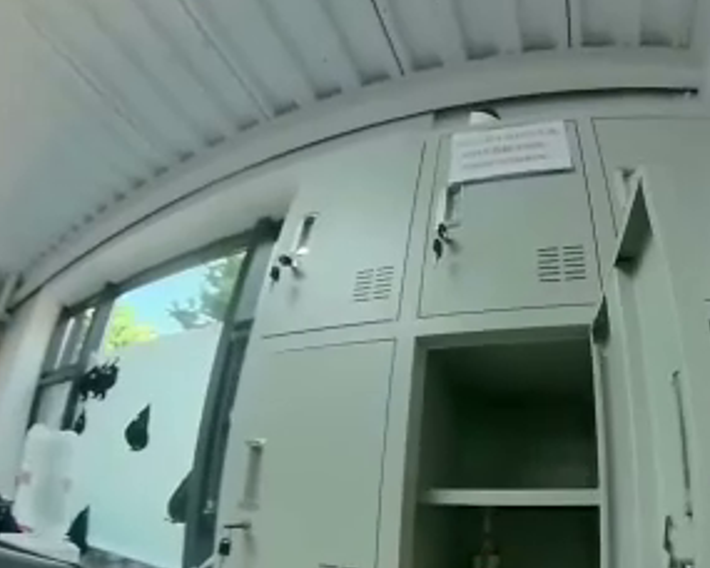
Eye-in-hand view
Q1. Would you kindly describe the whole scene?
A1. The scene is an indoor space viewed from a low, tilted angle, with pale lockers fitted with handles and keys, one of them standing open to reveal an interior shelf. A sheet of paper is attached to one of the upper lockers. To the left is a window bearing dark decorative shapes, with foliage visible outside, and a ribbed ceiling extends overhead.

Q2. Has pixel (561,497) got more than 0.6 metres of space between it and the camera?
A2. no

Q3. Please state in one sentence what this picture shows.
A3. The picture shows a bank of light-coloured lockers, one of which is open, beside a window beneath a ribbed ceiling.

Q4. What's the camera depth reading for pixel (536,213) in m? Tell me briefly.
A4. Pixel (536,213) lies at roughly 0.558 metres from the camera.

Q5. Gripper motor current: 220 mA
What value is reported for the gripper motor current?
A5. The reported gripper motor current is 220 mA.

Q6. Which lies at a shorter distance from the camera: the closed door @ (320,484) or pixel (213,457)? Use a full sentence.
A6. In the depth comparison of the closed door @ (320,484) and pixel (213,457), the closer one is the closed door @ (320,484).

